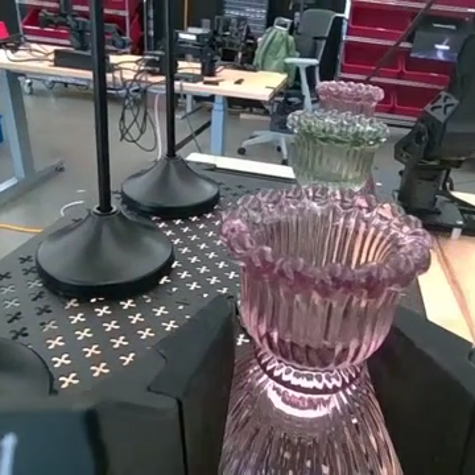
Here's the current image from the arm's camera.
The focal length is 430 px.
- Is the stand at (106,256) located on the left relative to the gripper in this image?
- yes
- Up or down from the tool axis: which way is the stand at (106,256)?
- down
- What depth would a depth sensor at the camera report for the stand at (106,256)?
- 20.2 cm
